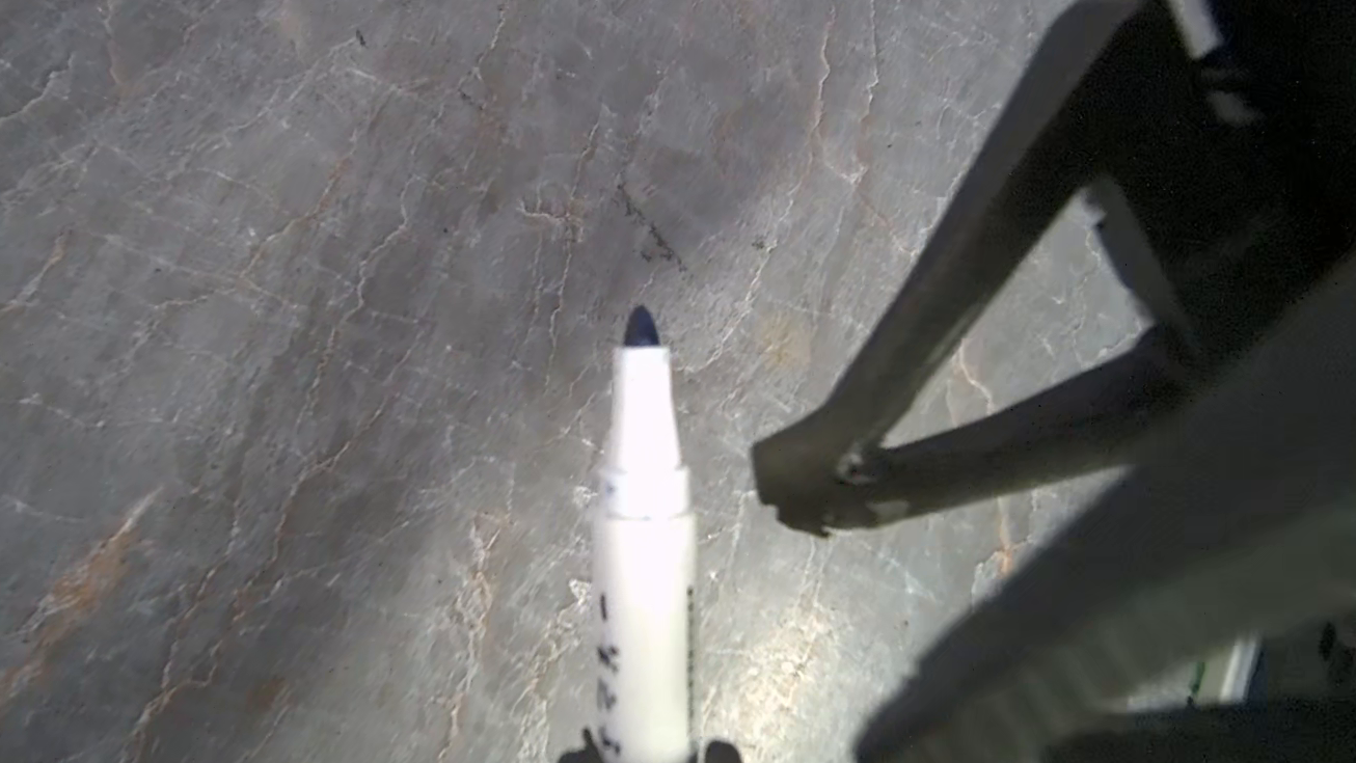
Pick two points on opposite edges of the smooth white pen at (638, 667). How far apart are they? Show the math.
Actual size: about 1.2 cm
Edges: (599, 667), (690, 667)
Size in the image = 690 - 599 = 91 px
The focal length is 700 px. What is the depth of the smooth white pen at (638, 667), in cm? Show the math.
Distance = focal length * actual size / size in the image = 700 * 1.2 / 91 = 9.2 cm
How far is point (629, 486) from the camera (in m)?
0.09
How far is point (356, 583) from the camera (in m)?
0.19
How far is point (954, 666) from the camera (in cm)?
6.7
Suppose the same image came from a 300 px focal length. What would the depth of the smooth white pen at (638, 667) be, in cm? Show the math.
Distance = focal length * actual size / size in the image = 300 * 1.2 / 91 = 4.0 cm
